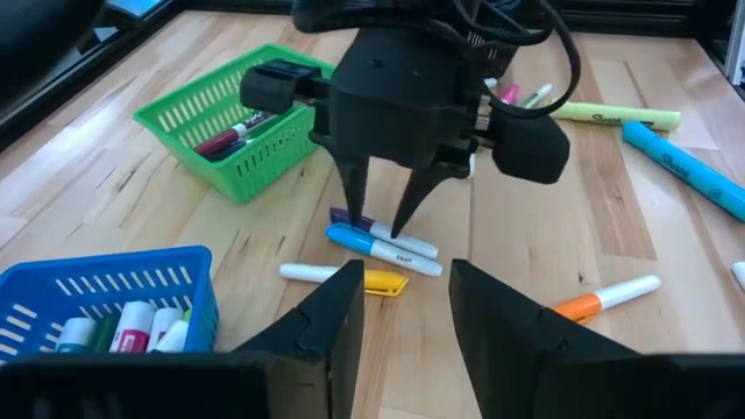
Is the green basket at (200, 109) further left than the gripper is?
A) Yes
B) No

A

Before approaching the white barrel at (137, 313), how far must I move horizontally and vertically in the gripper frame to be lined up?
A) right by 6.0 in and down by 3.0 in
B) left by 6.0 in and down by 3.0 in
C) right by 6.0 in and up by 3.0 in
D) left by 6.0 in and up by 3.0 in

B

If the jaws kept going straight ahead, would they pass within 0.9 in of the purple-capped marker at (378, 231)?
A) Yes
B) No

B

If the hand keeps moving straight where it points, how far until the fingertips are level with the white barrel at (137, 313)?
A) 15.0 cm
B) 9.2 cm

B

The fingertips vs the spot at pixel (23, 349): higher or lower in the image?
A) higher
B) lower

A

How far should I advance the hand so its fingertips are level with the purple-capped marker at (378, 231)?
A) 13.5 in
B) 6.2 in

B

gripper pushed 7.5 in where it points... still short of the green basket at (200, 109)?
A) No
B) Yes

B

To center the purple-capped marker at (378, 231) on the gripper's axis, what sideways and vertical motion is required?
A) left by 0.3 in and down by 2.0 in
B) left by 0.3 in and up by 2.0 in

A

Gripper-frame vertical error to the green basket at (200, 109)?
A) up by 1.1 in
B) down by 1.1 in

A

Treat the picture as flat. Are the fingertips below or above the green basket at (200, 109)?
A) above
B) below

B

